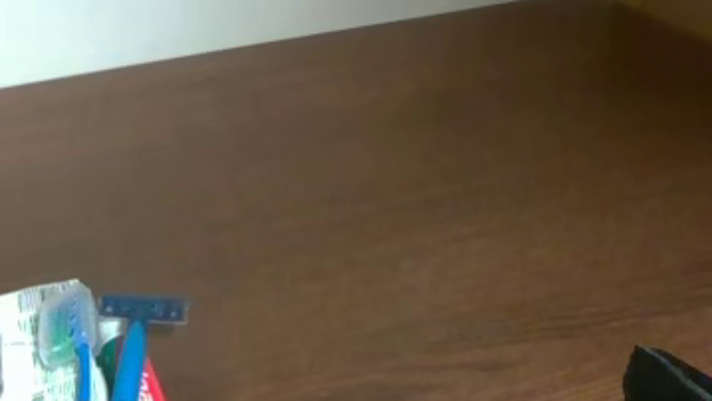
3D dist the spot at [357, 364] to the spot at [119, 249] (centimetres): 16.3
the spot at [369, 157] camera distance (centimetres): 45.9
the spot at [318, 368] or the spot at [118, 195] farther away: spot at [118, 195]
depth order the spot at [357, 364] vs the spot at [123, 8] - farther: spot at [123, 8]
